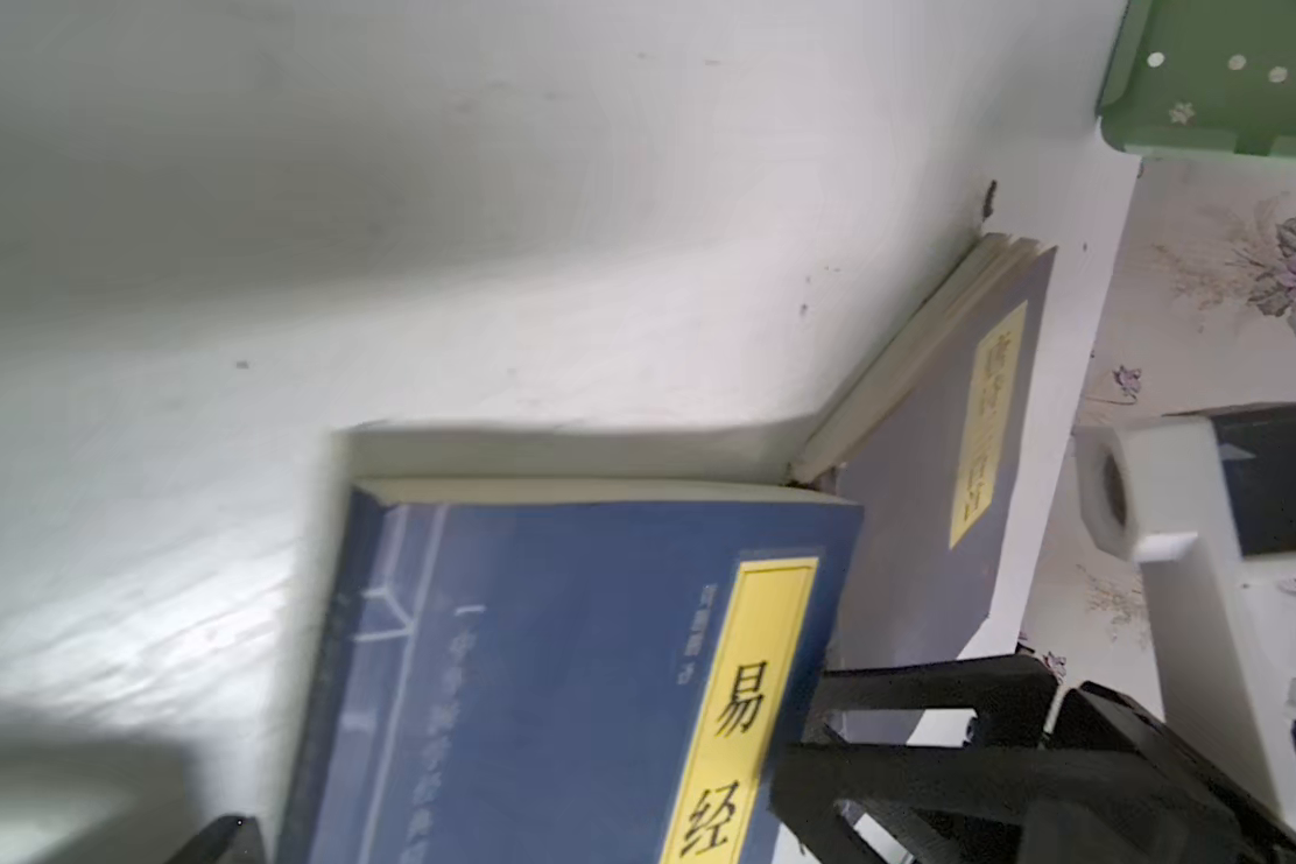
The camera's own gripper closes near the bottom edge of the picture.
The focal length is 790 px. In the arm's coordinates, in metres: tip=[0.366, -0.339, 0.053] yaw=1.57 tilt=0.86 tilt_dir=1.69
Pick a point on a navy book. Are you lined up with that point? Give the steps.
Navy book: pixel (576, 636)
Going straight down, the gripper lands at: (446, 707)
Offset right in the image ≈ 0.025 m
Offset up in the image ≈ -0.001 m
Image right, in the arm's axes = (cos(yaw), sin(yaw)) = (cos(1.57), sin(1.57)) = (0.001, 1.000)
Image up, in the arm's axes = (-sin(yaw), cos(yaw)) = (-1.000, 0.001)
Move = offset right × image right + offset up × image up = 0.025 × (0.001, 1.000) + (-0.001) × (-1.000, 0.001) = (0.001, 0.025) m
Goal = tip + move = (0.366, -0.339) + (0.001, 0.025) = (0.367, -0.314) m
Length of the move = √(0.001² + 0.025²) = 0.025 m
Lined up (within 0.02 m)? 0.025 ≥ 0.02, so no
